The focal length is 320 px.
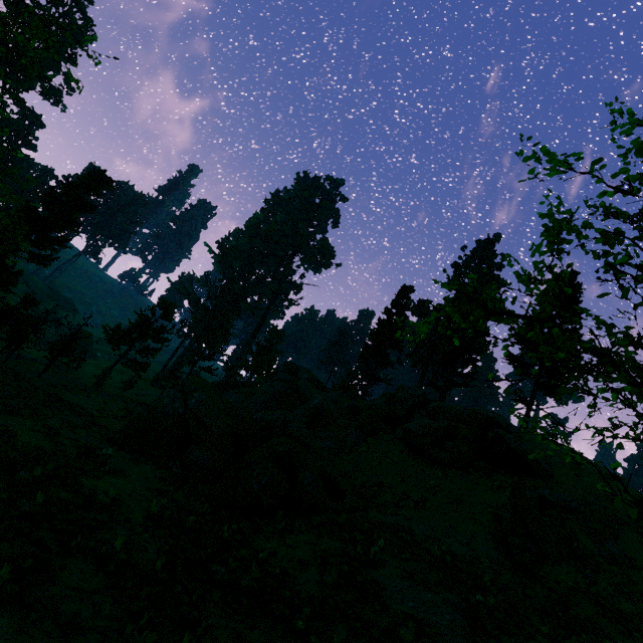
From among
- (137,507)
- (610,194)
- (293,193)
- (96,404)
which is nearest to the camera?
(610,194)

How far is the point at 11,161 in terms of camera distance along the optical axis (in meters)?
70.6

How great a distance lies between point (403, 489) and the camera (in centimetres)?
1764

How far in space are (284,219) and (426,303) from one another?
1471 inches

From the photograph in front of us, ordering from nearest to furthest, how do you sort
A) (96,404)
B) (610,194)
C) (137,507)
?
(610,194), (137,507), (96,404)

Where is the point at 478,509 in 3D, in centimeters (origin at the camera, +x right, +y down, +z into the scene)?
(774, 927, 1583)

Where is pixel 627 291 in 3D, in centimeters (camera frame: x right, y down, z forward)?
(332, -32, 349)

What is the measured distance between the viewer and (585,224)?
3496 millimetres

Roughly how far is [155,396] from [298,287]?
104 feet

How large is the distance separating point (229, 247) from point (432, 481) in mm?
67971

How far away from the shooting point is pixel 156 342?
3578 cm

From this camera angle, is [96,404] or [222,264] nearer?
[96,404]

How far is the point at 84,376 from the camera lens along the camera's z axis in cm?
4672

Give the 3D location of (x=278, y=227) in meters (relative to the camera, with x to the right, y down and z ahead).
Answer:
(-8.65, -19.03, 65.12)

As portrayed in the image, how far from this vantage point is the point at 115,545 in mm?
7082

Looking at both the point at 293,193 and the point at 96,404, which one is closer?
the point at 96,404

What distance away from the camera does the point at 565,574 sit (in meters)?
12.8

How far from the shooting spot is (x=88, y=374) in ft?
159

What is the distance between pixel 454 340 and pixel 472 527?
46.0 ft

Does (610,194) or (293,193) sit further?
(293,193)

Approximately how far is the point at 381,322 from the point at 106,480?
3194cm

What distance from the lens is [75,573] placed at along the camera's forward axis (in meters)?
6.20

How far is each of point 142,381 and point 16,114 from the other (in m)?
65.9
